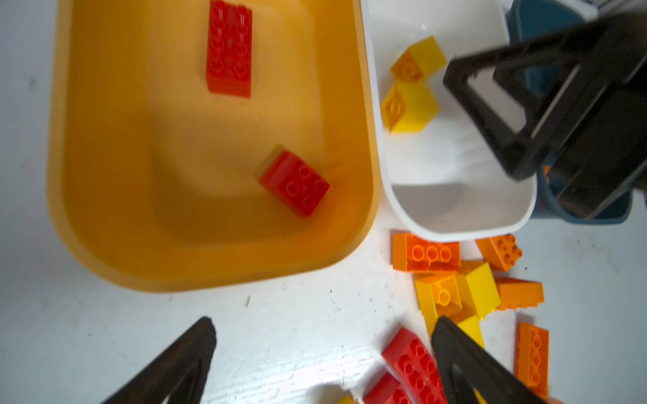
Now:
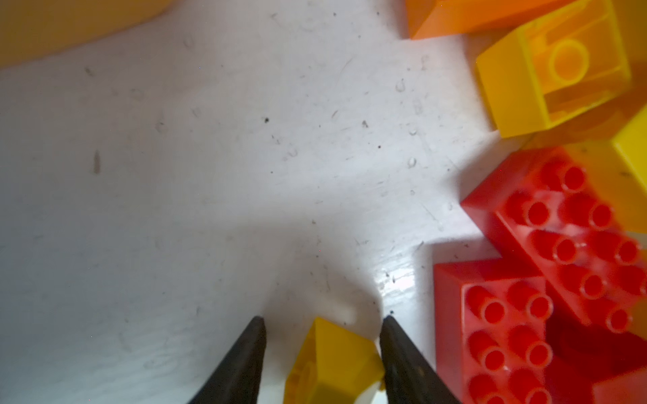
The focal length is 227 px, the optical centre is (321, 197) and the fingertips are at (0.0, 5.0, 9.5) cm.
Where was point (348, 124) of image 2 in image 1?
[364, 298]
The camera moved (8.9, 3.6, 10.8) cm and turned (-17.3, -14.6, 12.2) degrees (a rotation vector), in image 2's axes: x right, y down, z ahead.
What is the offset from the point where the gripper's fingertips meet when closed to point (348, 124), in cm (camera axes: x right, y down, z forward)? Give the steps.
Match in image 1: (364, 298)
Lens distortion: small
Corrected for the turn = (364, 298) rotated by (17.3, 14.6, -12.2) degrees = (436, 212)
Parallax in x = 436 - 348 = 88 px
Pixels from centre = 436 - 321 = 115 px
Depth = (focal length × move right - pixels from centre × move ahead) / parallax = (227 × 8.9 - 115 × 10.8) / 88 = (2020.3 - 1242) / 88 = 778.3 / 88 = 8.8 cm
Right of the camera ≈ 1.1 cm
Down from the camera ≈ -2.7 cm
Offset = (right, down, depth) - fingertips = (1.1, -2.7, 8.8) - (0.0, 5.0, 9.5) = (1.1, -7.7, -0.7) cm
Between the fingers? no
